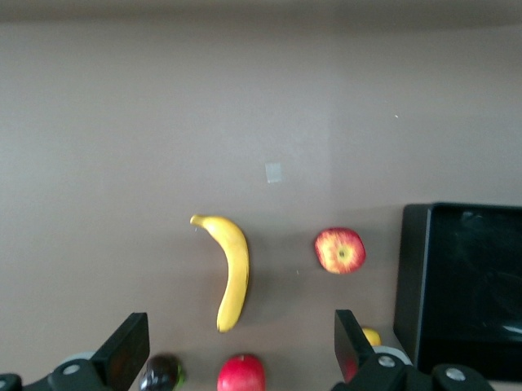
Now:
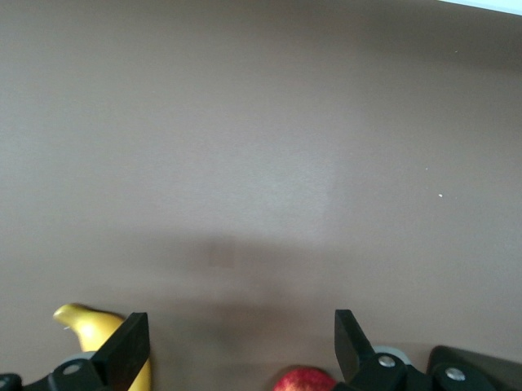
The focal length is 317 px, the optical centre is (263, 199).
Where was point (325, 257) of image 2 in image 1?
[333, 164]
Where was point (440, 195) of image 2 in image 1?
[397, 116]
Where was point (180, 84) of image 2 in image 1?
[231, 79]
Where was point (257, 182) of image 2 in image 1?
[286, 128]
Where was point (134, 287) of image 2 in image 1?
[228, 201]
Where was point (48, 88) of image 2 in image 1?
[156, 96]
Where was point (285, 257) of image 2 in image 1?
[310, 168]
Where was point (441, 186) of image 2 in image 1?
[396, 111]
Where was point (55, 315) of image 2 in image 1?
[191, 221]
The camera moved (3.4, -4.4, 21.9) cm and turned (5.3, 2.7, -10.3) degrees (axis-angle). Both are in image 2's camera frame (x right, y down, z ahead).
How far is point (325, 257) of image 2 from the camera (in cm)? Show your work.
Match in image 1: (333, 164)
Lens distortion: small
With the camera's turn undone = (333, 164) rotated by (-5.3, -2.7, 10.3) degrees = (320, 205)
Disparity in y = 205 − 257 = -52 px
Pixels from centre = 205 − 199 = 6 px
Depth = (focal length × move down − pixels from centre × move ahead) ÷ disparity = (317 × (-4.4) − 6 × 21.9) ÷ (-52) = (-1394.8 − 131.4) ÷ (-52) = -1526.2 ÷ (-52) = 29.4 cm
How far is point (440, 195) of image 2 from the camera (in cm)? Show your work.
Match in image 1: (397, 116)
Lens distortion: small
With the camera's turn undone = (397, 116) rotated by (-5.3, -2.7, 10.3) degrees = (387, 171)
Disparity in x = 387 − 440 = -53 px
Pixels from centre = 387 − 263 = 124 px
Depth = (focal length × move right − pixels from centre × move ahead) ÷ disparity = (317 × 3.4 − 124 × 21.9) ÷ (-53) = (1077.8 − 2715.6) ÷ (-53) = -1637.8 ÷ (-53) = 30.9 cm
